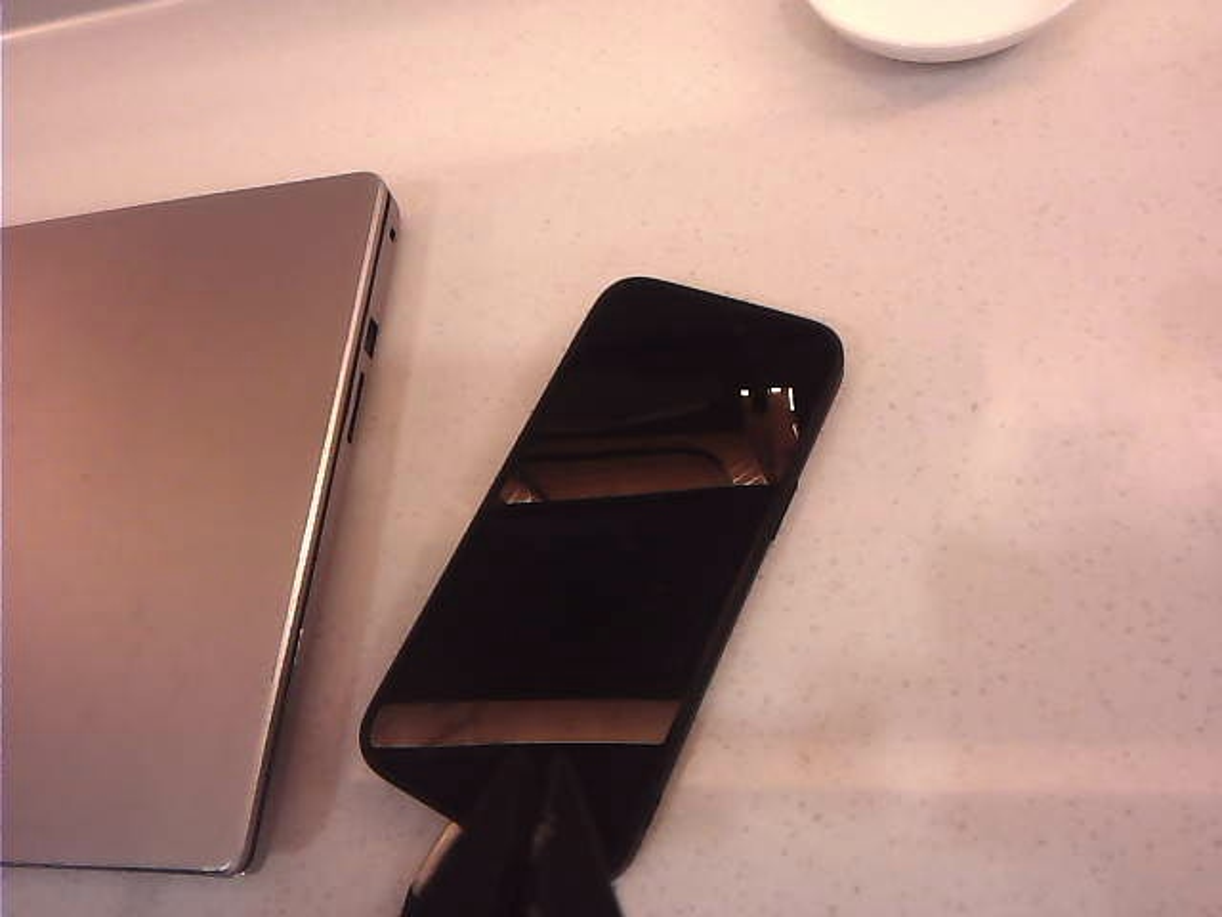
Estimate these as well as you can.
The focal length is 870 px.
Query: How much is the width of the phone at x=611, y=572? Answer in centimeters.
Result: Maybe 8.0 cm.
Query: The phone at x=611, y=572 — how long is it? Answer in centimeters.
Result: Best guess, 14.4 cm.
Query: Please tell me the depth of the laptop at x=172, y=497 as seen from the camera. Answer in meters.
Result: It's 0.267 m away.
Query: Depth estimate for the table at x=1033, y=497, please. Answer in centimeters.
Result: The table at x=1033, y=497 sits about 22.9 cm away.
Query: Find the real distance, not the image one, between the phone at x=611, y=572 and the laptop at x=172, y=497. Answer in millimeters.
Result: About 140 mm apart.
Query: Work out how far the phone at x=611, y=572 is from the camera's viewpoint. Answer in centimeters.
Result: Close to 23.5 cm.
